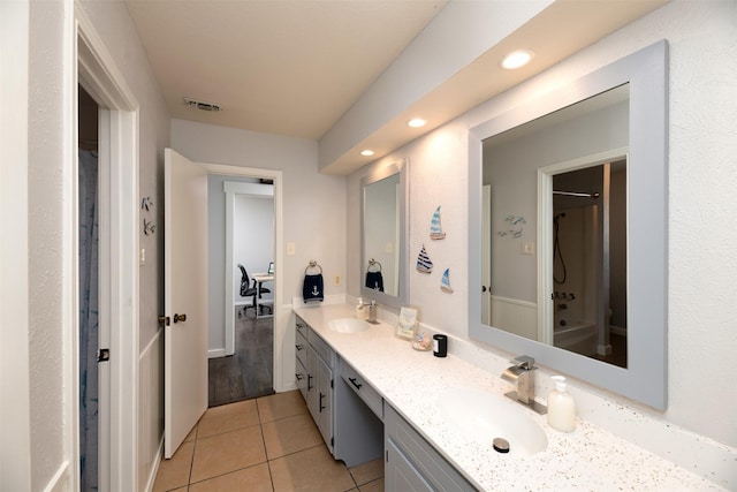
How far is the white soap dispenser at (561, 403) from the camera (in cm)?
102.1
